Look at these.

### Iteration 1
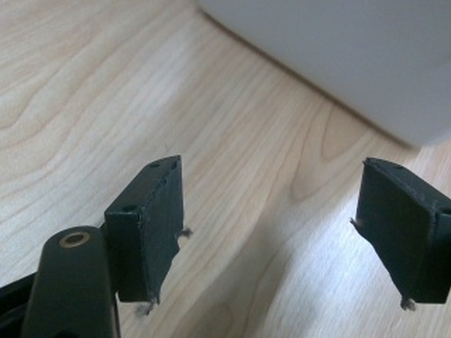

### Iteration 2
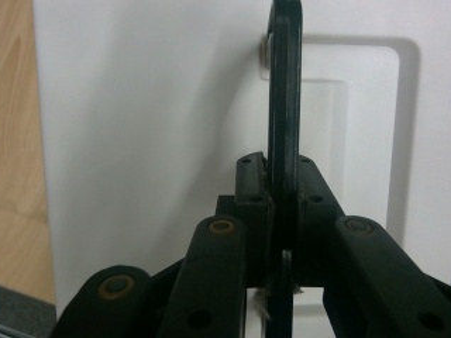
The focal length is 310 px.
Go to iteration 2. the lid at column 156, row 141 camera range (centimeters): 16.3

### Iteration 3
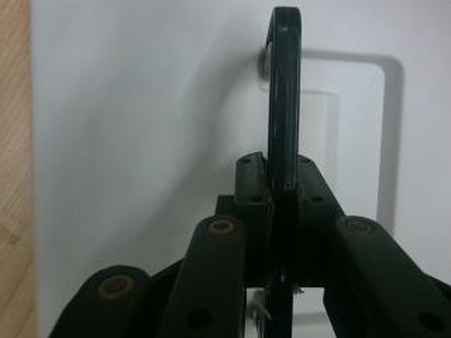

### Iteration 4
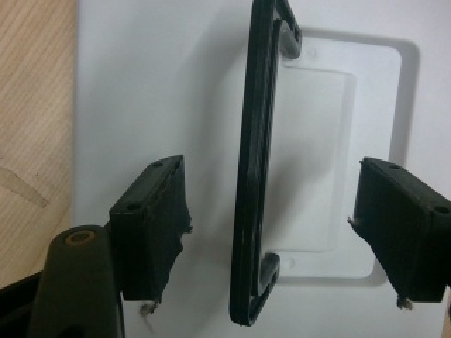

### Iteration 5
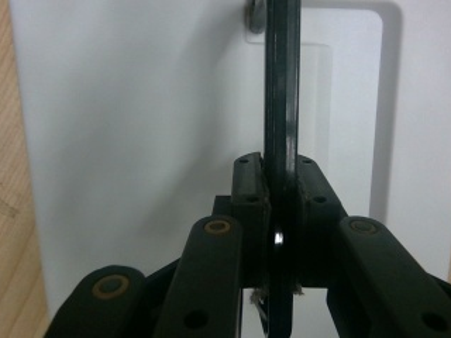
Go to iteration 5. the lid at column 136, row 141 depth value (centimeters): 14.5
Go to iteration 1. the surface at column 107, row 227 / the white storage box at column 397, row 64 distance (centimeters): 12.4
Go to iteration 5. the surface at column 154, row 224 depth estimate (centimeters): 15.2
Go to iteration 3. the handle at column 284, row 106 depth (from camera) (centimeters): 7.9
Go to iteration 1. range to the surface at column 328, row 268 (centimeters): 12.7
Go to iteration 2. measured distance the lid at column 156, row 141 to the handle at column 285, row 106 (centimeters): 9.9
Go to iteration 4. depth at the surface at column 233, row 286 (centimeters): 9.5
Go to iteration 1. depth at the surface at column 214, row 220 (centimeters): 13.0
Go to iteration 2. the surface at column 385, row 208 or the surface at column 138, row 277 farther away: surface at column 385, row 208
